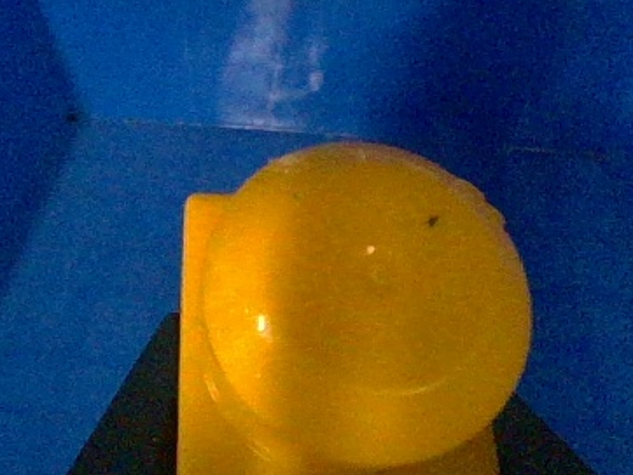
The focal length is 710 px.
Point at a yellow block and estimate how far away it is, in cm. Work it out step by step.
Pixel: (359, 308)
Edge pixels: (180, 363), (521, 370)
Size in pixels = sqrt((521 - 180)^2 + (370 - 363)^2) = 341 px
True size ≈ 3.3 cm
Depth = focal length * true size / size in pixels = 710 * 3.3 / 341 = 6.9 cm
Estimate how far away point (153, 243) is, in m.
0.355
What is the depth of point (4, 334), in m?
0.329
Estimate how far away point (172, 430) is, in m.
0.071
